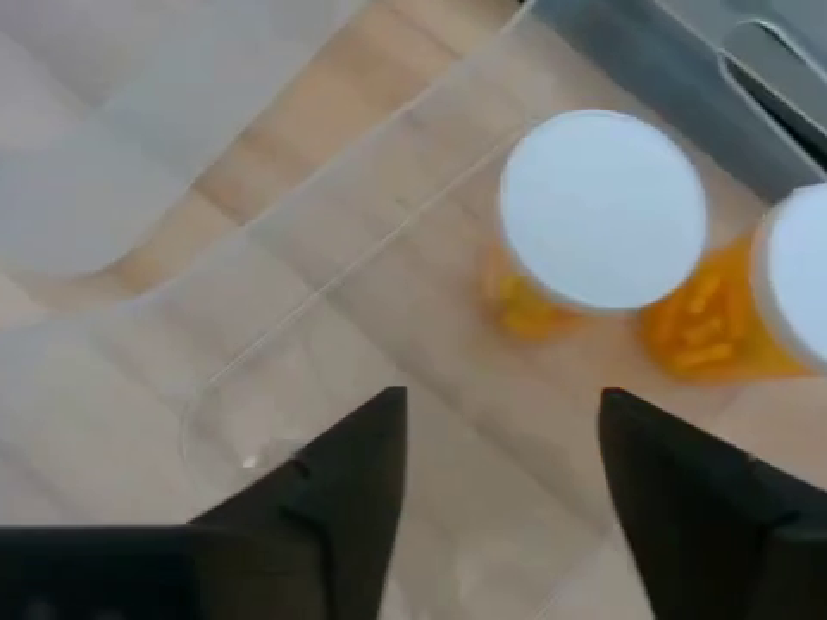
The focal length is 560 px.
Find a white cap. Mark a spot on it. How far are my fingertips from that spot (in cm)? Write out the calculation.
Where the fingertips would meet: pixel (512, 409), depth ≈ 10.9 cm
White cap: pixel (602, 188), depth ≈ 12.1 cm
Forward = object depth − fingertip depth = 12.1 − 10.9 = 1.2 cm
Right of the fingertips ≈ 2.1 cm
Down from the fingertips ≈ -4.6 cm
Total distance = √(forward² + right² + down²) = √(1.2² + 2.1² + (-4.6)²) = 5.2 cm
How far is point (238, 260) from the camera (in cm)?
17.9
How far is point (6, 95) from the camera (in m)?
0.180
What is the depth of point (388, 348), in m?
0.179
